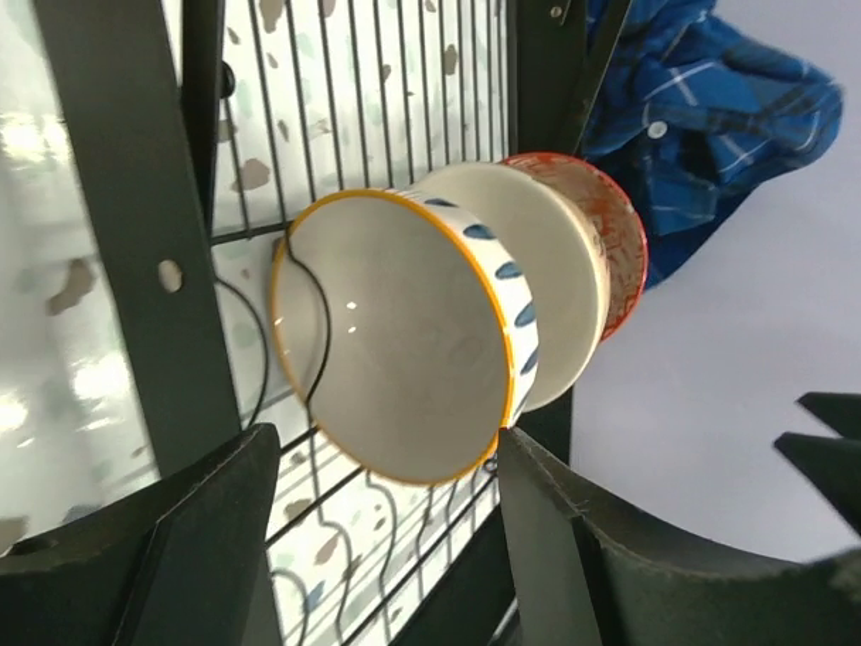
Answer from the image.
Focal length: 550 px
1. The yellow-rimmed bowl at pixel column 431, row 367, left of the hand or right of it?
Confirmed: right.
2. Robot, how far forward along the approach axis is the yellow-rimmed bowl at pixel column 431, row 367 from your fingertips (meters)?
I'd say 0.048 meters.
